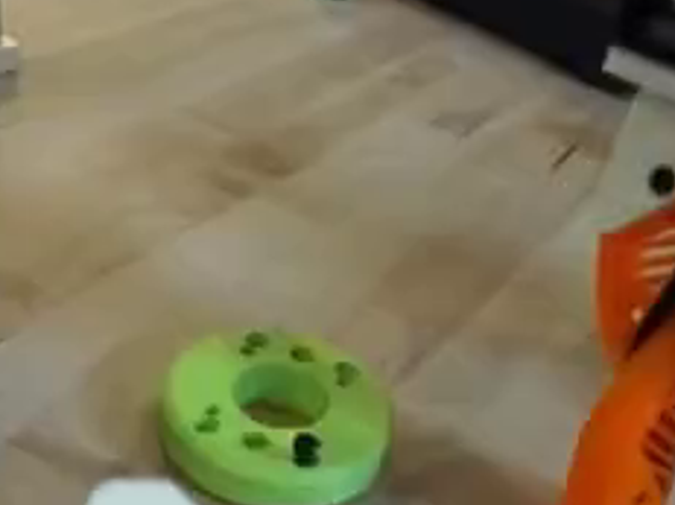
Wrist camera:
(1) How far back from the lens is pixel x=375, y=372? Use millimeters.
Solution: Estimated at 459 millimeters.
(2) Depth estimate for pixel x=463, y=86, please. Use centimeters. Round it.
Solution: Maybe 76 centimeters.
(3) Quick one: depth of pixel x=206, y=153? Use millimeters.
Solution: That's 599 millimeters.
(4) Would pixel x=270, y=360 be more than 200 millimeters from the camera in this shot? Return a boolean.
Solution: true
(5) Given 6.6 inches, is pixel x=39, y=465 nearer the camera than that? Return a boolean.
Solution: false
